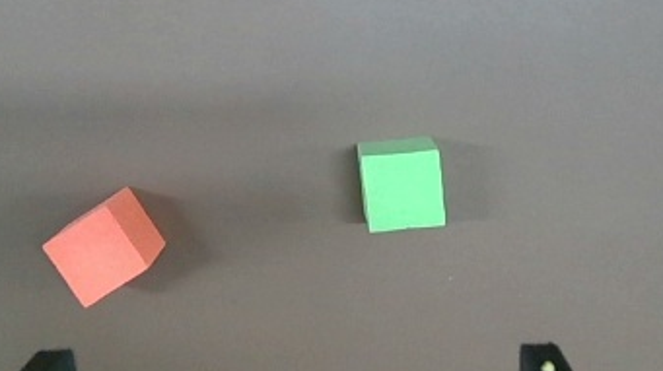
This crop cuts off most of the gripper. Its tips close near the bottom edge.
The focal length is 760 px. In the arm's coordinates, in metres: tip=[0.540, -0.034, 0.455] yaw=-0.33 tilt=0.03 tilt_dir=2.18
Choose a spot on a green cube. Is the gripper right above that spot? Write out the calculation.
Green cube: pixel (401, 187)
Going straight down, the gripper lands at: (344, 99)
Gap right in the picture ≈ 0.043 m
Gap up in the picture ≈ -0.059 m
Picture right, in the arm's axes = (cos(yaw), sin(yaw)) = (cos(-0.33), sin(-0.33)) = (0.946, -0.324)
Picture up, in the arm's axes = (-sin(yaw), cos(yaw)) = (0.324, 0.946)
Move = gap right × picture right + gap up × picture up = 0.043 × (0.946, -0.324) + (-0.059) × (0.324, 0.946) = (0.022, -0.070) m
Target = tip + move = (0.540, -0.034) + (0.022, -0.070) = (0.562, -0.104) m
Distance to move = √(0.022² + (-0.070)²) = 0.073 m
Lined up (within 0.02 m)? 0.073 ≥ 0.02, so no
